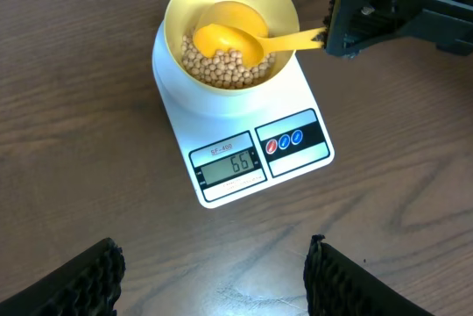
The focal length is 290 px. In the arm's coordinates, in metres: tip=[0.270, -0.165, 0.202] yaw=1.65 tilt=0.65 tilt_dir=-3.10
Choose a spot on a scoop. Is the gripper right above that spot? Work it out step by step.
Scoop: pixel (217, 36)
Going straight down, the gripper lands at: (210, 229)
Error right in the picture: about 0.003 m
Error up in the picture: about 0.169 m
Picture right, in the arm's axes = (cos(yaw), sin(yaw)) = (cos(1.65), sin(1.65)) = (-0.079, 0.997)
Picture up, in the arm's axes = (-sin(yaw), cos(yaw)) = (-0.997, -0.079)
Move = error right * picture right + error up * picture up = 0.003 * (-0.079, 0.997) + 0.169 * (-0.997, -0.079) = (-0.169, -0.010) m
New position = tip + move = (0.270, -0.165) + (-0.169, -0.010) = (0.101, -0.175) m
Distance to move = sqrt((-0.169)^2 + (-0.010)^2) = 0.169 m
Lined up (within 0.02 m)? 0.169 >= 0.02, so no
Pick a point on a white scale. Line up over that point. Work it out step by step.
White scale: pixel (252, 136)
Going straight down, the gripper lands at: (210, 229)
Error right in the picture: about 0.042 m
Error up in the picture: about 0.094 m
Picture right, in the arm's axes = (cos(yaw), sin(yaw)) = (cos(1.65), sin(1.65)) = (-0.079, 0.997)
Picture up, in the arm's axes = (-sin(yaw), cos(yaw)) = (-0.997, -0.079)
Move = error right * picture right + error up * picture up = 0.042 * (-0.079, 0.997) + 0.094 * (-0.997, -0.079) = (-0.097, 0.034) m
New position = tip + move = (0.270, -0.165) + (-0.097, 0.034) = (0.173, -0.131) m
Distance to move = sqrt((-0.097)^2 + 0.034^2) = 0.103 m
Lined up to begin with (within 0.02 m)? 0.103 >= 0.02, so no
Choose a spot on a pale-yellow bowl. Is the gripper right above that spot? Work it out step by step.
Pale-yellow bowl: pixel (281, 14)
Going straight down, the gripper lands at: (210, 229)
Error right in the picture: about 0.063 m
Error up in the picture: about 0.199 m
Picture right, in the arm's axes = (cos(yaw), sin(yaw)) = (cos(1.65), sin(1.65)) = (-0.079, 0.997)
Picture up, in the arm's axes = (-sin(yaw), cos(yaw)) = (-0.997, -0.079)
Move = error right * picture right + error up * picture up = 0.063 * (-0.079, 0.997) + 0.199 * (-0.997, -0.079) = (-0.203, 0.047) m
New position = tip + move = (0.270, -0.165) + (-0.203, 0.047) = (0.067, -0.118) m
Distance to move = sqrt((-0.203)^2 + 0.047^2) = 0.208 m
Lined up (within 0.02 m)? 0.208 >= 0.02, so no
